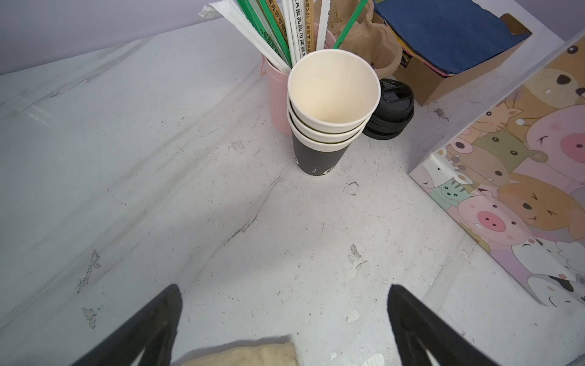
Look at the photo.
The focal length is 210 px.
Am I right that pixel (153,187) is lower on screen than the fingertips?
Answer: No
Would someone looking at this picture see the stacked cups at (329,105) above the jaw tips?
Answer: Yes
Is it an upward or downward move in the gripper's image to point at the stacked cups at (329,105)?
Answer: Up
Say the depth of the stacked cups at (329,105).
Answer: 25.3 cm
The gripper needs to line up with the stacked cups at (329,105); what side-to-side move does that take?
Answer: 5.1 cm to the right
